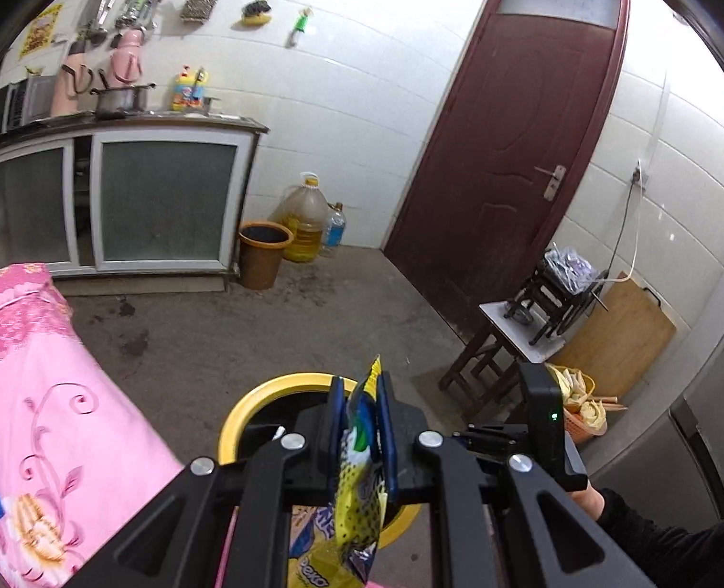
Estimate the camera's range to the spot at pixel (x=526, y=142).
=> Approx. 1.186 m.
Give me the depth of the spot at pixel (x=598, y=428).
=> Approx. 0.638 m.
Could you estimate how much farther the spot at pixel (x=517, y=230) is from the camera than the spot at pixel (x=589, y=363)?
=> Approx. 0.386 m.
